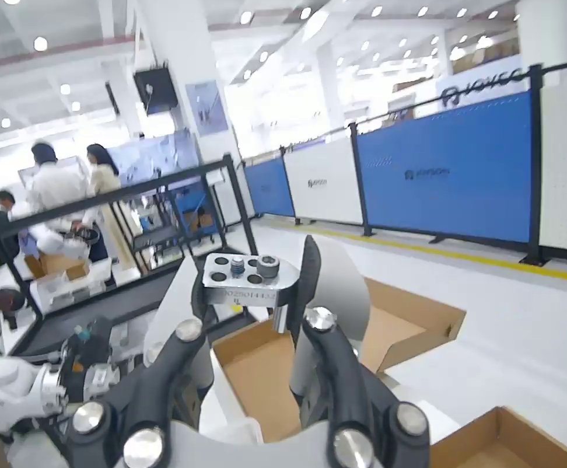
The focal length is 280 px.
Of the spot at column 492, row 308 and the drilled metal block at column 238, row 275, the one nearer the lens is the drilled metal block at column 238, row 275.
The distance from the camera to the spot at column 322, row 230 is 3.04 metres.
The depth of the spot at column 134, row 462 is 0.05 metres.
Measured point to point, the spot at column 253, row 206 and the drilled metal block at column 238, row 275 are 4.13 metres apart.
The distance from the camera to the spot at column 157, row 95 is 2.71 metres.
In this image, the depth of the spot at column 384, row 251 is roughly 2.18 metres.
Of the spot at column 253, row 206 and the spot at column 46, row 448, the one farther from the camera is the spot at column 253, row 206.
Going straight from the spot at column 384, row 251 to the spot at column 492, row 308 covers 0.85 metres.
